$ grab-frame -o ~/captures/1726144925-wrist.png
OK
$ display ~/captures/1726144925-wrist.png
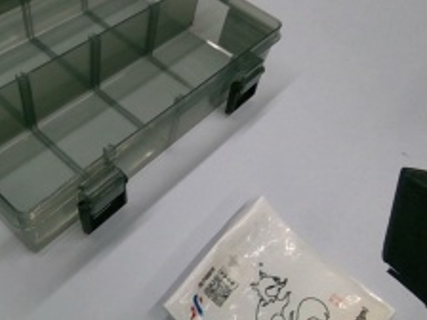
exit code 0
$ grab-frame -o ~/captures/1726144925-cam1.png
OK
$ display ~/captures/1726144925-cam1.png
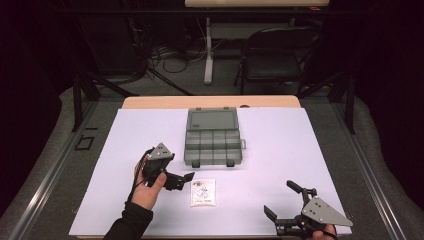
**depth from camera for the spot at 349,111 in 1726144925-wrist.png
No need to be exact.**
approximately 297 mm

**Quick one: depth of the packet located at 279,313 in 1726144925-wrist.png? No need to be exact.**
approximately 192 mm

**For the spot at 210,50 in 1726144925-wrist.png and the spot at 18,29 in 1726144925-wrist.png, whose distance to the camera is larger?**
the spot at 210,50 in 1726144925-wrist.png

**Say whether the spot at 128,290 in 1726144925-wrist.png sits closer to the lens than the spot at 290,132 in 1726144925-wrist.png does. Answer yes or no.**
yes

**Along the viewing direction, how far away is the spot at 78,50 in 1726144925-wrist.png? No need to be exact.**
approximately 220 mm

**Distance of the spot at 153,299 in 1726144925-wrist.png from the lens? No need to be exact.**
approximately 185 mm

